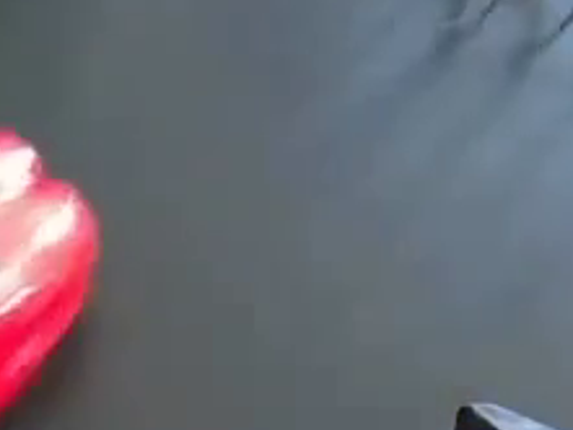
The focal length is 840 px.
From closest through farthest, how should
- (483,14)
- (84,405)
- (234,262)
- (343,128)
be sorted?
(84,405), (234,262), (343,128), (483,14)

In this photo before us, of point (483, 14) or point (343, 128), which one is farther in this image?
point (483, 14)

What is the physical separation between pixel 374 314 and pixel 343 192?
0.134ft

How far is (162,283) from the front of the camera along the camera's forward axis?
0.24 metres

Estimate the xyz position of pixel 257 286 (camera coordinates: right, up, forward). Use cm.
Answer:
(-0.9, -2.1, 24.8)

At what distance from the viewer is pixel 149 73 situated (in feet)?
0.91

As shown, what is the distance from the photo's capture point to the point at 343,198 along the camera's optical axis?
10.51 inches

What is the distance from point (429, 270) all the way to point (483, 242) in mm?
21

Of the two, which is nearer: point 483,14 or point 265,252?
point 265,252

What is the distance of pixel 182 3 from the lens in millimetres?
294

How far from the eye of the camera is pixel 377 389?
0.24 metres

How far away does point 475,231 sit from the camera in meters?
0.27

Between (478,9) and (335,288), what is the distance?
0.12m

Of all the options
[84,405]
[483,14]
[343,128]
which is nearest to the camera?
[84,405]

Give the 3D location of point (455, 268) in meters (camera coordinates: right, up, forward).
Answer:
(0.049, -0.016, 0.262)

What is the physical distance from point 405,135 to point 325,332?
0.07m

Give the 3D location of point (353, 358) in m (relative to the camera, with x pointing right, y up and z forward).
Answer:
(0.018, -0.041, 0.242)

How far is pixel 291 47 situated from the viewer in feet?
0.96

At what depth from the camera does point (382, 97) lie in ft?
0.95

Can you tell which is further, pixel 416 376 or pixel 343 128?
pixel 343 128

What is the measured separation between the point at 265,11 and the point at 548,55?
0.10 m

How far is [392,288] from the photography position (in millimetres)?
255

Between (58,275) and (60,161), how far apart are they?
0.234ft
